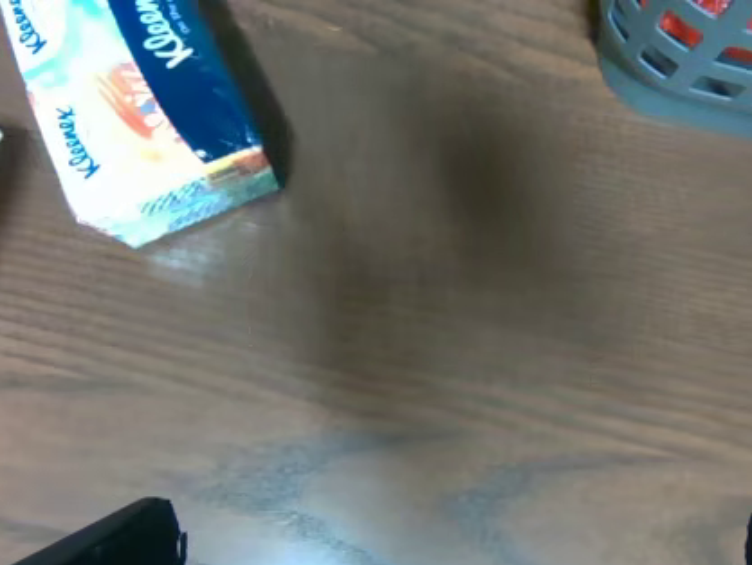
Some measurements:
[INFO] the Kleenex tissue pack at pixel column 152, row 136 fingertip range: 20.2 centimetres
